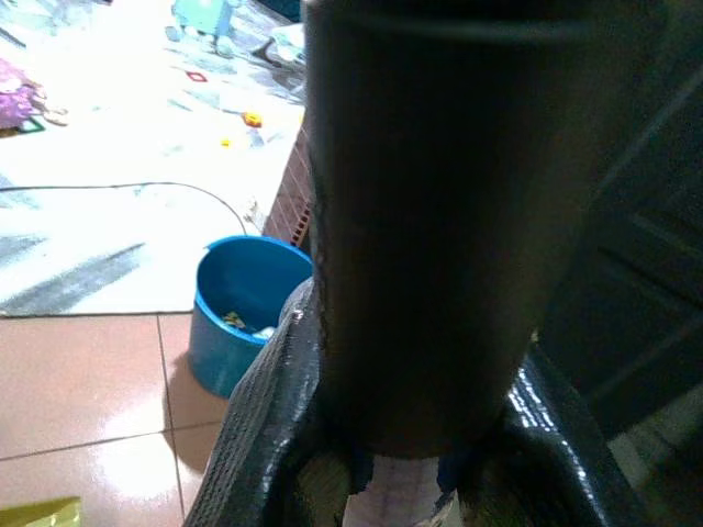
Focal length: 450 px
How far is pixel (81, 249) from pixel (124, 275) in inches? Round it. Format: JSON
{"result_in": 5}

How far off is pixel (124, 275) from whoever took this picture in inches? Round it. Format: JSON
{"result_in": 41}

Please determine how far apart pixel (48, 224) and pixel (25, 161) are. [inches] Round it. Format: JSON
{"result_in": 10}

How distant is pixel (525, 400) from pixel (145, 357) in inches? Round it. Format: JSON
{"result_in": 39}

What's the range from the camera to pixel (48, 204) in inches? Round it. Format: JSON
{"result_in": 43}

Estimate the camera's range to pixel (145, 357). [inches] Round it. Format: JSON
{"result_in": 36}

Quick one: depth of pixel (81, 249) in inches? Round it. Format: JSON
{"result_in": 41}

